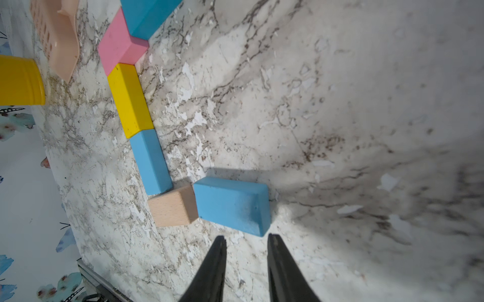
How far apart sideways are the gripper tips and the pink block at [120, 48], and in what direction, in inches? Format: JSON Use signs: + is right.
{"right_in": -4.3}

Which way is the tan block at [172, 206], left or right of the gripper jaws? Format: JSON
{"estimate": "left"}

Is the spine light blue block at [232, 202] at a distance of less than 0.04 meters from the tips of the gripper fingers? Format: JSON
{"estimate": true}

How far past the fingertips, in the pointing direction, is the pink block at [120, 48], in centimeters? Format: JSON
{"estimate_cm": 10.4}

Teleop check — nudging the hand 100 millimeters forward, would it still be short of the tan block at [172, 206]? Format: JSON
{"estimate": false}

